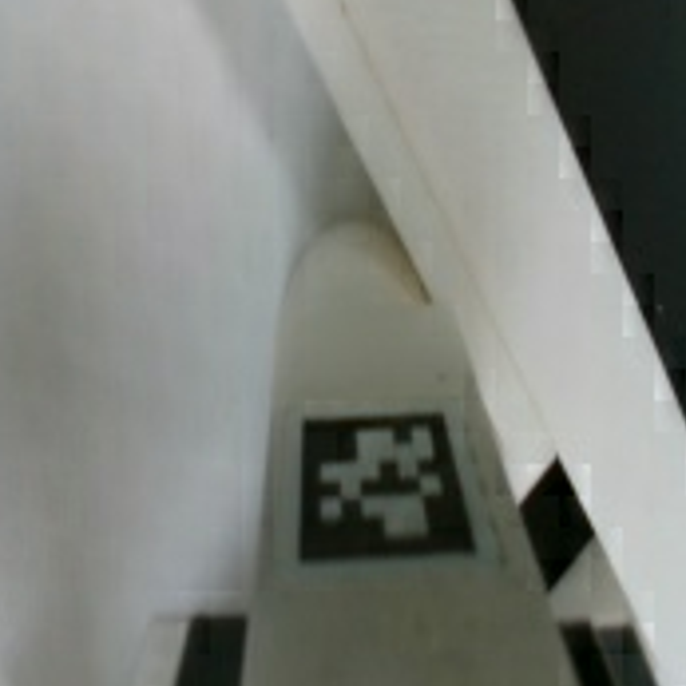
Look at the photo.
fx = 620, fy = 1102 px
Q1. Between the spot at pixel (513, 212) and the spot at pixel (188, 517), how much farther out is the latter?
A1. Around 4.0 cm deeper.

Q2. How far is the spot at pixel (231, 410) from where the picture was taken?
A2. Maybe 14.4 cm.

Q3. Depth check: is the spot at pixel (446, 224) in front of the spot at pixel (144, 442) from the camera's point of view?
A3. yes

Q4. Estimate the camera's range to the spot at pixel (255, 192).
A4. 13.3 cm from the camera.

